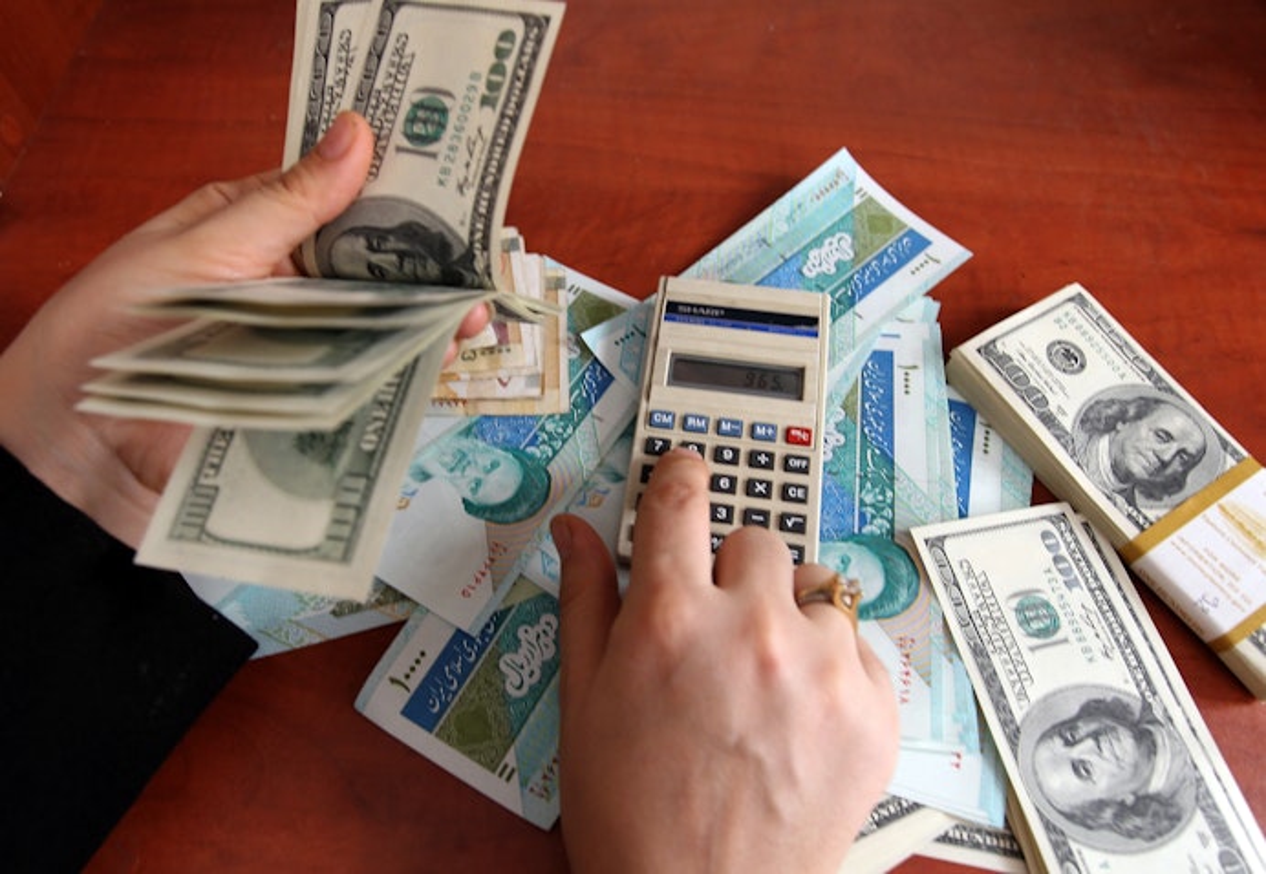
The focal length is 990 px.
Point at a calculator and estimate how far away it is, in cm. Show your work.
Pixel: (738, 406)
Endpoints: (727, 286), (745, 523)
Apparent size = sqrt((745 - 727)^2 + (523 - 286)^2) = 238 px
Actual size ≈ 9.1 cm
Depth = focal length * actual size / apparent size = 990 * 9.1 / 238 = 37.9 cm
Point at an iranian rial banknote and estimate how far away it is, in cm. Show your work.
Pixel: (502, 479)
Endpoints: (410, 596), (630, 300)
Apparent size = sqrt((630 - 410)^2 + (596 - 300)^2) = 369 px
Actual size ≈ 14.0 cm
Depth = focal length * actual size / apparent size = 990 * 14.0 / 369 = 37.6 cm
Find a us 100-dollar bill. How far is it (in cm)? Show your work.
Pixel: (1133, 463)
Endpoints: (1012, 317), (1265, 697)
Apparent size = sqrt((1265 - 1012)^2 + (697 - 317)^2) = 457 px
Actual size ≈ 17.7 cm
Depth = focal length * actual size / apparent size = 990 * 17.7 / 457 = 38.3 cm
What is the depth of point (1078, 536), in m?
0.378
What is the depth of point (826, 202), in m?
0.435
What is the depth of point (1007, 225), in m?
0.440
